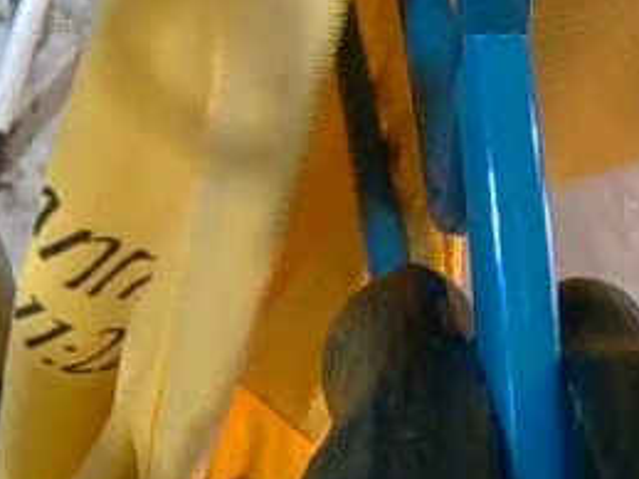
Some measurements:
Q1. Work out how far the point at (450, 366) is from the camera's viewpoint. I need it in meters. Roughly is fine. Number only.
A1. 0.07

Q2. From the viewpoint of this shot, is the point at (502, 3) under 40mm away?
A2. no

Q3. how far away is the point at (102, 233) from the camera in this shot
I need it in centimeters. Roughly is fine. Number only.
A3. 21

